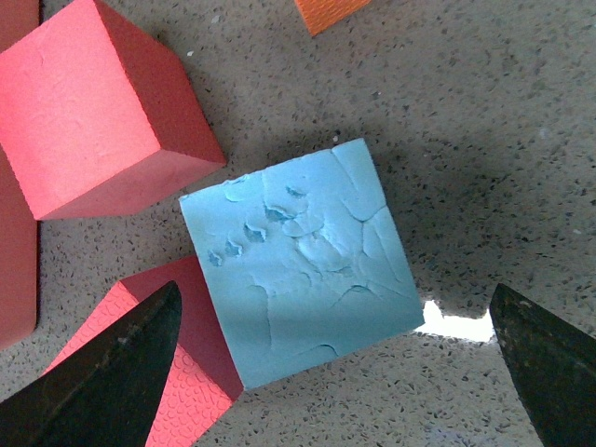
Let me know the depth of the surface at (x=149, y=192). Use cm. 16.1
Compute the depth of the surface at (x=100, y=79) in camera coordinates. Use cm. 12.2
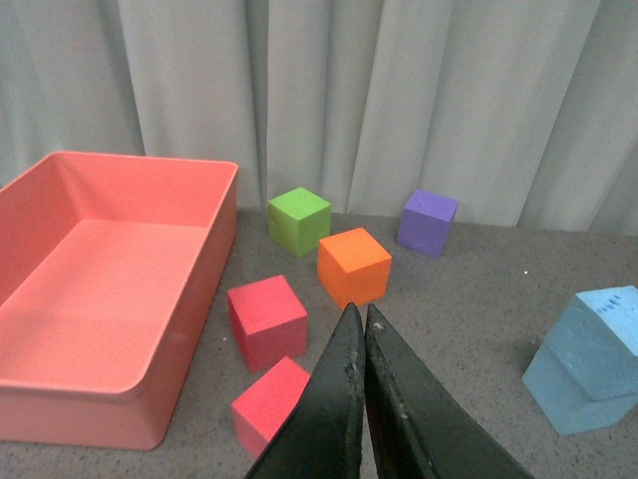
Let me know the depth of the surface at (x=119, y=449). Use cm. 31.5
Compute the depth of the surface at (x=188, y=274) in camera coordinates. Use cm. 33.9
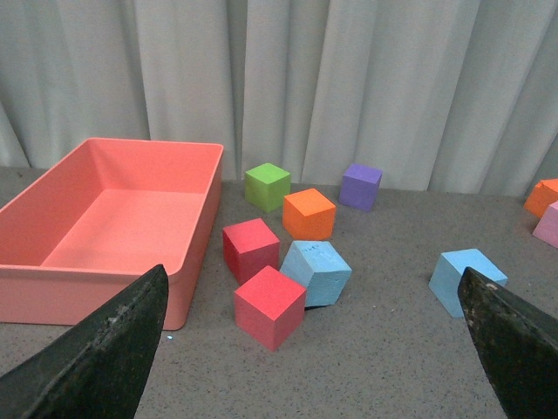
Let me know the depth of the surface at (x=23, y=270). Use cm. 34.3
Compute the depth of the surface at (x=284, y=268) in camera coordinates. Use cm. 46.1
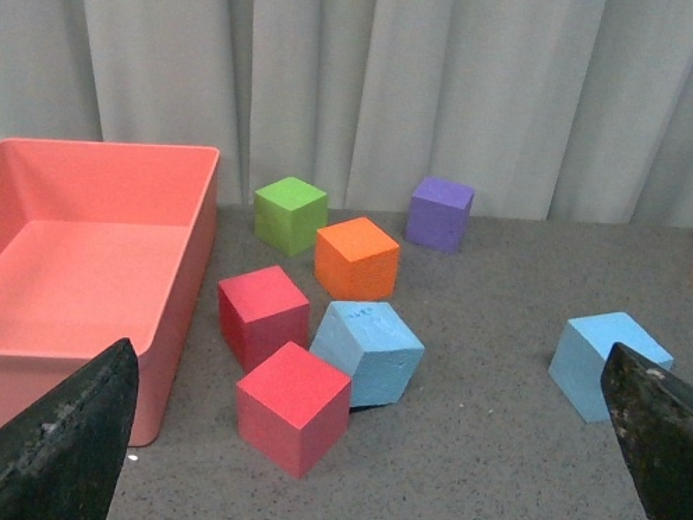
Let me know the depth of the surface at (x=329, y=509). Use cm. 37.4
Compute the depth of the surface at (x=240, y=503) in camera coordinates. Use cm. 37.1
